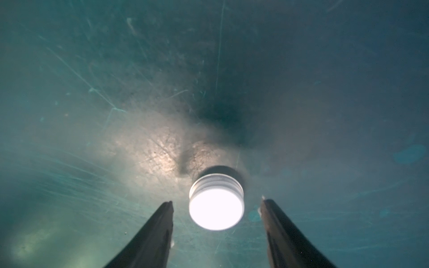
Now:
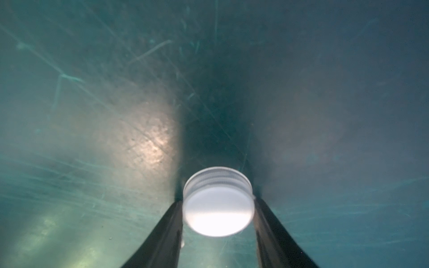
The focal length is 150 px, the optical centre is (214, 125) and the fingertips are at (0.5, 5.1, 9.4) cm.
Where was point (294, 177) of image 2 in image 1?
[274, 185]
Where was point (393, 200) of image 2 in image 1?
[355, 208]
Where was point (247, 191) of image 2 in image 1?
[240, 194]
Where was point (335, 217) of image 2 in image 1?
[309, 221]
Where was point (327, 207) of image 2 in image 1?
[301, 212]
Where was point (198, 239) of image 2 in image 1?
[197, 237]
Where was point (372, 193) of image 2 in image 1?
[336, 202]
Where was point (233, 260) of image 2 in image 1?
[226, 259]
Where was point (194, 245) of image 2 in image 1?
[194, 242]
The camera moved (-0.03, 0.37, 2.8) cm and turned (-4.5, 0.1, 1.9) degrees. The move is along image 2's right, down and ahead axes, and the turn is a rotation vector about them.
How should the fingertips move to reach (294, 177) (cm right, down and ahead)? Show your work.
Same point in image 1: (274, 185)
Lens distortion: small
Corrected for the turn = (274, 185) rotated by (4.5, -0.1, -1.9) degrees = (274, 170)
Parallax in x = 274 - 294 = -20 px
Pixels from centre = 274 - 214 = 60 px
Depth = (focal length * move right - pixels from centre * move ahead) / parallax = (150 * (-0.03) - 60 * 2.8) / (-20) = (-4.5 - 168) / (-20) = -172.5 / (-20) = 8.6 cm
Right of the camera ≈ 4.6 cm
Down from the camera ≈ 2.8 cm
From the fingertips = (right, down, depth) - fingertips = (4.6, 2.8, 8.6) - (0.5, 5.1, 9.4) = (4.1, -2.3, -0.8) cm
Would closing now pinch that exact spot? no
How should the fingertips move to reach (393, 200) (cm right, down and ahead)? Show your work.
Same point in image 1: (355, 208)
Lens distortion: small
Corrected for the turn = (355, 208) rotated by (4.5, -0.1, -1.9) degrees = (352, 189)
Parallax in x = 352 - 393 = -41 px
Pixels from centre = 352 - 214 = 138 px
Depth = (focal length * move right - pixels from centre * move ahead) / parallax = (150 * (-0.03) - 138 * 2.8) / (-41) = (-4.5 - 386.4) / (-41) = -390.9 / (-41) = 9.5 cm
Right of the camera ≈ 11.3 cm
Down from the camera ≈ 4.4 cm
From the fingertips = (right, down, depth) - fingertips = (11.3, 4.4, 9.5) - (0.5, 5.1, 9.4) = (10.8, -0.7, 0.1) cm
Would closing now pinch that exact spot? no
